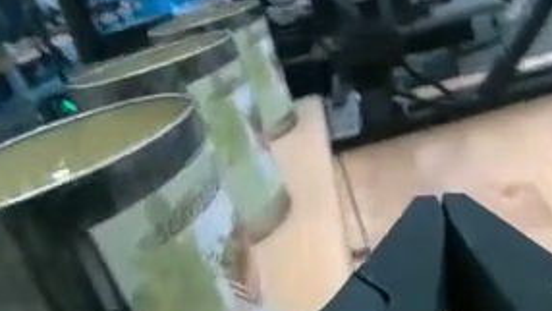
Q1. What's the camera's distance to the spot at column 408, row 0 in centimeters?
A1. Approx. 58 cm

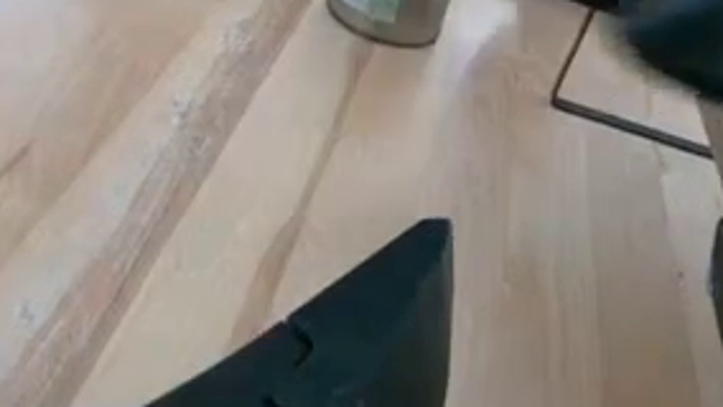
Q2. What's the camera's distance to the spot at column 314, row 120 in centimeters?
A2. Approx. 44 cm

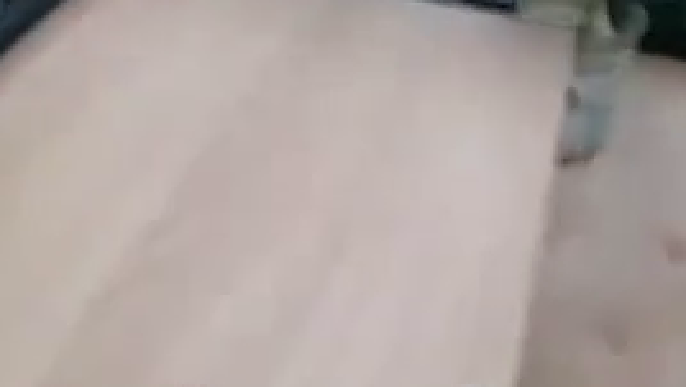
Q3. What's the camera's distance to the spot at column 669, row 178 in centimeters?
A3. Approx. 56 cm

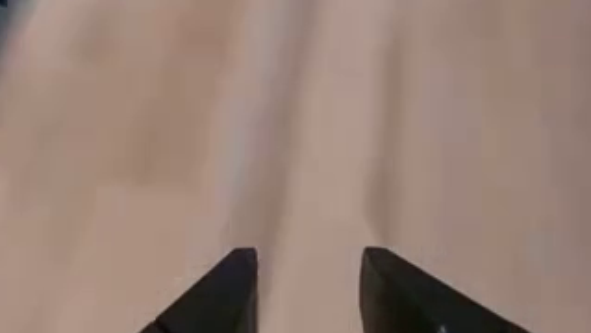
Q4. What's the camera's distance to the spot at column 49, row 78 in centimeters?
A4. Approx. 32 cm

